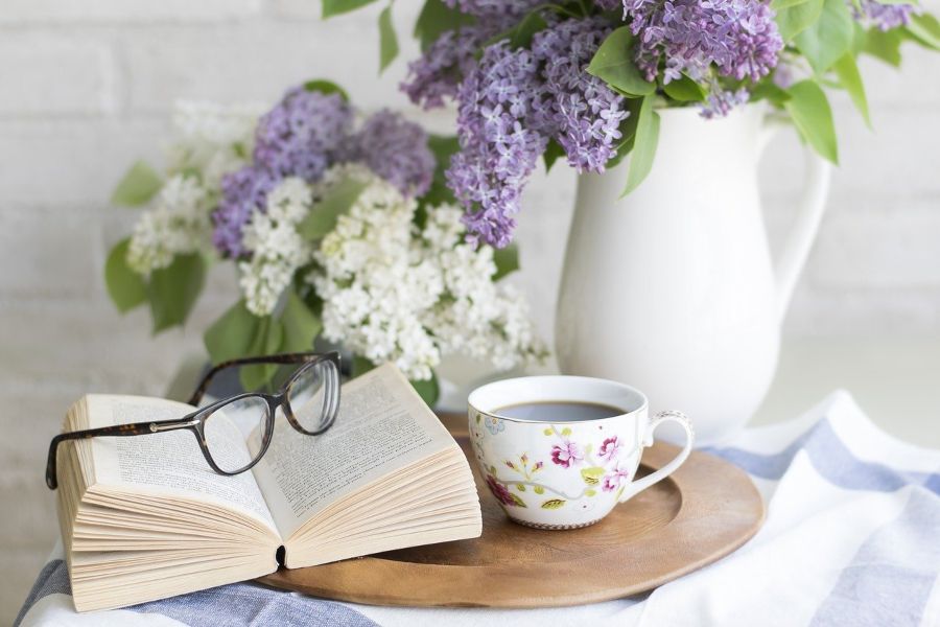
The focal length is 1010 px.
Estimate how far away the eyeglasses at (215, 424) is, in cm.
66.0
